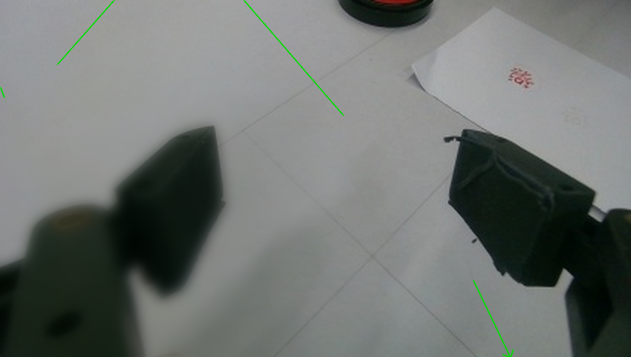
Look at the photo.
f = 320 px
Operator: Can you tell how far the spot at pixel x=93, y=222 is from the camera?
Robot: Approx. 6.8 centimetres
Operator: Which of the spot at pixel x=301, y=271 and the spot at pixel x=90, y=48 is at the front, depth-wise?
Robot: The spot at pixel x=301, y=271
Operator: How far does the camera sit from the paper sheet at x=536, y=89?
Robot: Approx. 19.5 centimetres
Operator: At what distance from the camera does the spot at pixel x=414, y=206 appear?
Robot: Approx. 15.3 centimetres
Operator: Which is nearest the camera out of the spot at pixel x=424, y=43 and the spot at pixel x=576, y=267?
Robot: The spot at pixel x=576, y=267
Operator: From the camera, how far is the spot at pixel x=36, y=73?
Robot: Approx. 18.5 centimetres
